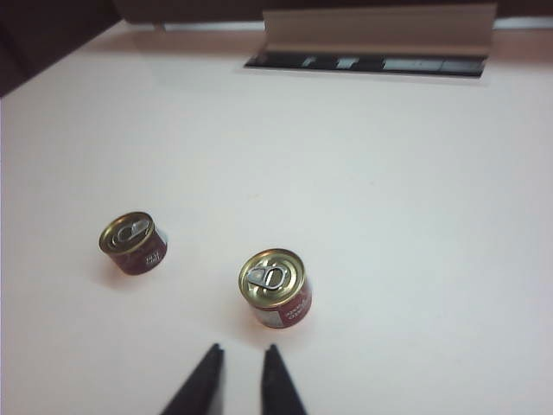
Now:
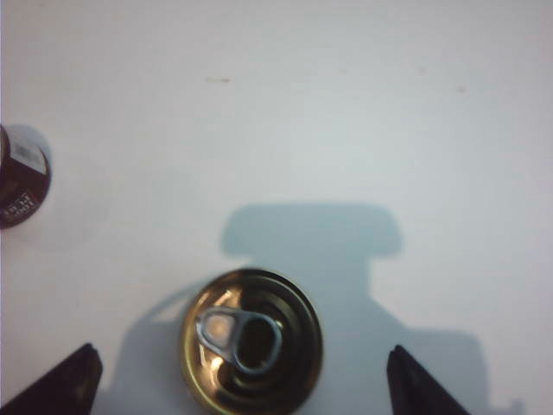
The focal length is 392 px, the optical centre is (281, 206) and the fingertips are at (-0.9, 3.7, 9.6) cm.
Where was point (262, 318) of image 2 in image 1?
[277, 268]
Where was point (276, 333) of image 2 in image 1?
[283, 272]
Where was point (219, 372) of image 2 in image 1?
[257, 291]
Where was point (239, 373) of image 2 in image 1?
[266, 290]
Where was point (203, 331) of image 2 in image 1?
[249, 276]
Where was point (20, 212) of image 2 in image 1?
[153, 260]
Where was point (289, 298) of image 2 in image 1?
[291, 261]
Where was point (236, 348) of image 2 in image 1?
[264, 280]
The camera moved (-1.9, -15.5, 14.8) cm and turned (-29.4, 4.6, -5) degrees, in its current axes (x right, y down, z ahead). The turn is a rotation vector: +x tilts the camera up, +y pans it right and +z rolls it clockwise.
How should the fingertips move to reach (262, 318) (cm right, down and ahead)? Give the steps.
Match in image 1: (277, 268)
Lens distortion: small
Without the rotation = (277, 268) rotated by (29.4, -4.6, 5) degrees = (247, 58)
Parallax in y = 58 − 318 = -260 px
Pixels from centre = 58 − 206 = -148 px
Depth = (focal length × move down − pixels from centre × move ahead) ÷ parallax = (392 × (-15.5) − (-148) × 14.8) ÷ (-260) = (-6076 − (-2190.4)) ÷ (-260) = -3885.6 ÷ (-260) = 14.9 cm
Right of the camera = (x − centre x) × depth ÷ focal length = (262 − 281) × 14.9 ÷ 392 = -0.7 cm
Down from the camera = (y − centre y) × depth ÷ focal length = (318 − 206) × 14.9 ÷ 392 = 4.3 cm
From the fingertips = (right, down, depth) − fingertips = (-0.7, 4.3, 14.9) − (-0.9, 3.7, 9.6) = (0.2, 0.6, 5.3) cm
Between the fingers? no
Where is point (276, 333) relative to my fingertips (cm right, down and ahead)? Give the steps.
Match in image 1: (283, 272)
Lens distortion: small
Without the rotation = (283, 272) rotated by (29.4, -4.6, 5) degrees = (253, 63)
Parallax in y = 63 − 333 = -270 px
Pixels from centre = 63 − 206 = -143 px
Depth = (focal length × move down − pixels from centre × move ahead) ÷ parallax = (392 × (-15.5) − (-143) × 14.8) ÷ (-270) = (-6076 − (-2116.4)) ÷ (-270) = -3959.6 ÷ (-270) = 14.7 cm
Right of the camera = (x − centre x) × depth ÷ focal length = (276 − 281) × 14.7 ÷ 392 = -0.2 cm
Down from the camera = (y − centre y) × depth ÷ focal length = (333 − 206) × 14.7 ÷ 392 = 4.8 cm
From the fingertips = (right, down, depth) − fingertips = (-0.2, 4.8, 14.7) − (-0.9, 3.7, 9.6) = (0.7, 1.1, 5.1) cm
Between the fingers? no
